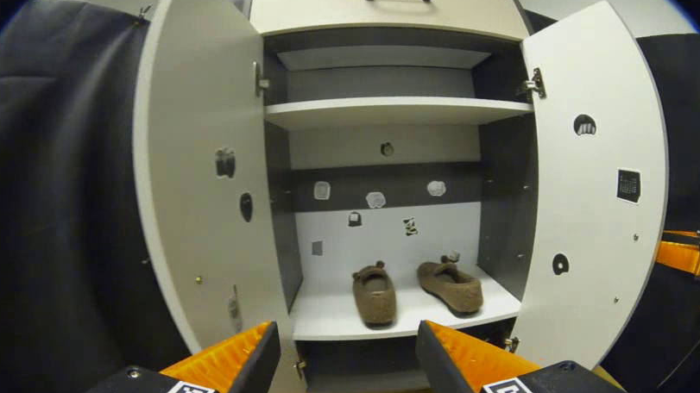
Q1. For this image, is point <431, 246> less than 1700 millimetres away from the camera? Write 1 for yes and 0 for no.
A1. 1

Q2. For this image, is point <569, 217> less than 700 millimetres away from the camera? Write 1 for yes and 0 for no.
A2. 1

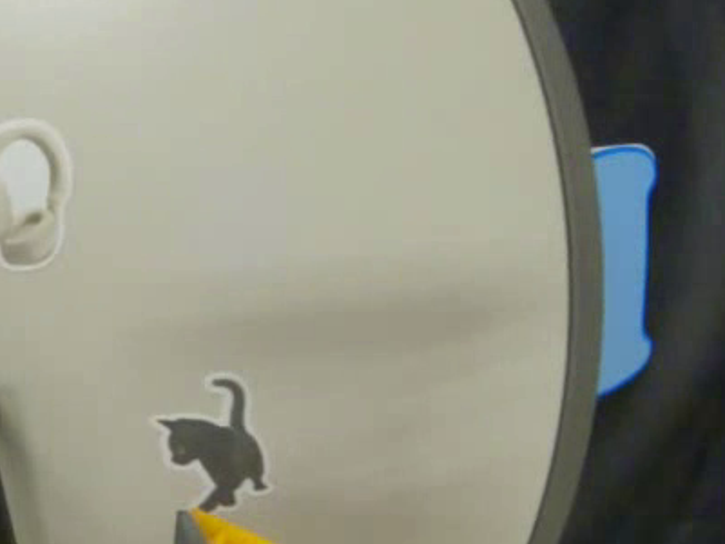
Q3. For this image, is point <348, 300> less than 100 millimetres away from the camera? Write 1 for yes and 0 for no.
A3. 0

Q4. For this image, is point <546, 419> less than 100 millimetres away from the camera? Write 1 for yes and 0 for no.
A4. 0

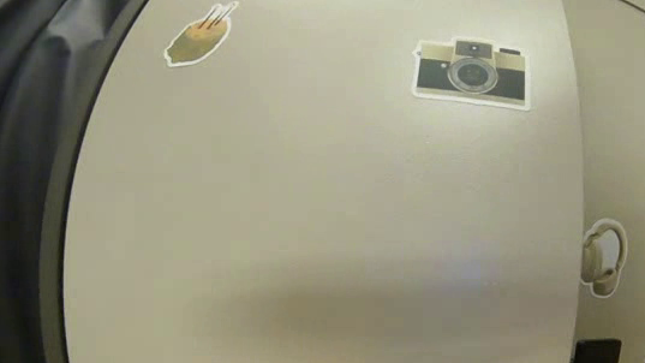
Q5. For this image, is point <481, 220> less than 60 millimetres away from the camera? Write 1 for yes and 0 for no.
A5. 0

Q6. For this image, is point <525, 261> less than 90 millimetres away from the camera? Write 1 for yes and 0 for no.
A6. 0

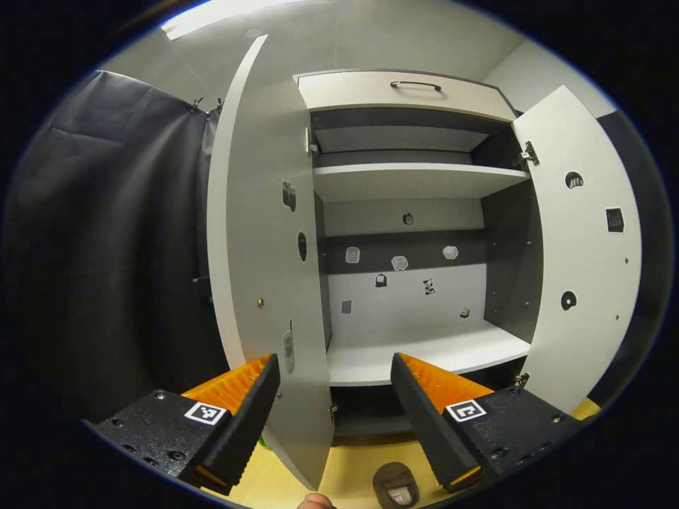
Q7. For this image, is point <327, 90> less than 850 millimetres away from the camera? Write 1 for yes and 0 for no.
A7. 1

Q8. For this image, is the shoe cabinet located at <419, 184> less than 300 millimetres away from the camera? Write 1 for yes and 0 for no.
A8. 0

